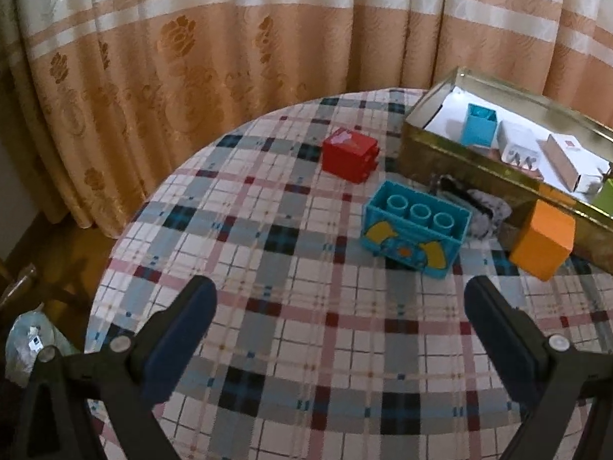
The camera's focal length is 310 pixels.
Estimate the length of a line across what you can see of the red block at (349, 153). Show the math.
Real size ~ 4.6 cm
Edges: (339, 177), (359, 130)
Size in the image = sqrt((359 - 339)**2 + (177 - 130)**2) = 51 px
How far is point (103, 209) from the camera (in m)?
0.757
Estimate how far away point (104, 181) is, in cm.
69.9
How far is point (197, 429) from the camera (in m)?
0.106
